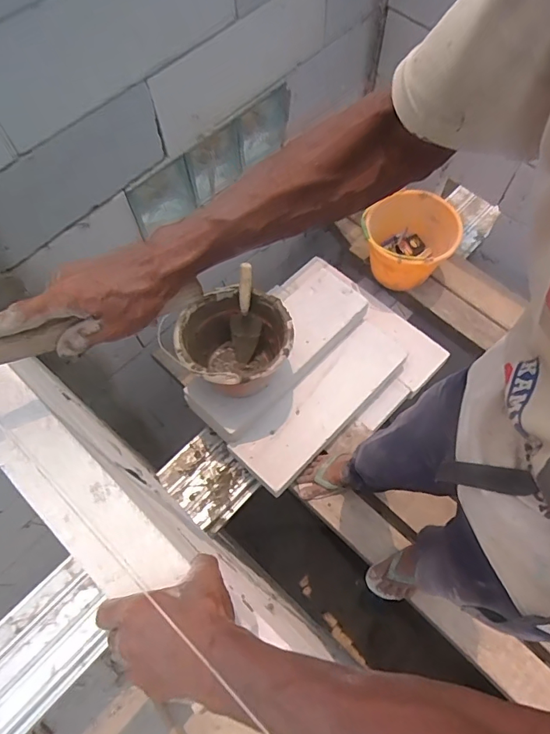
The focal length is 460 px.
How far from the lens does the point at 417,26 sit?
1602 mm

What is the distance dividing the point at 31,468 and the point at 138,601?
192 mm

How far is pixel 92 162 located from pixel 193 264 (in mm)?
842

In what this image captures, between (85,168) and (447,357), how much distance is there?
45.09 inches

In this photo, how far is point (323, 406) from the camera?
1348mm

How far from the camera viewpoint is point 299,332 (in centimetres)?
135.1

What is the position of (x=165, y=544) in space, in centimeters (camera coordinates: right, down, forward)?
(-10.6, 17.5, 44.2)

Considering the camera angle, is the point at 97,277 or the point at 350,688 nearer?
the point at 350,688

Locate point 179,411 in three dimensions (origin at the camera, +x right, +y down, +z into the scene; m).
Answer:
(-0.402, 0.200, 1.958)

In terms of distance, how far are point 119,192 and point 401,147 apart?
95.9 cm

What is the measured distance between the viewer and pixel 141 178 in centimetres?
121.3

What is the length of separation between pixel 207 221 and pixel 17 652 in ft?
4.233

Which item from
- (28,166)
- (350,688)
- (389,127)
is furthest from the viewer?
(28,166)

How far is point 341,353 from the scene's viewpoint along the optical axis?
1.445 metres

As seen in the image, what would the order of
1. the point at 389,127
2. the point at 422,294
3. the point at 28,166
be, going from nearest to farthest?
the point at 389,127, the point at 28,166, the point at 422,294

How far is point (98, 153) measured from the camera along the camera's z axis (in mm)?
1083

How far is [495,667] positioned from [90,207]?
1.516 m

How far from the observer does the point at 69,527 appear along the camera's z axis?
1.477ft

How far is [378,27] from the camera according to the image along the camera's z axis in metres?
1.525

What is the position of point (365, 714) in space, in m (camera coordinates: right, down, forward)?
(0.053, 0.203, 0.253)

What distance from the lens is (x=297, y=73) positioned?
4.521 feet

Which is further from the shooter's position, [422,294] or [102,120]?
[422,294]

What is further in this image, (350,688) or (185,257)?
(185,257)
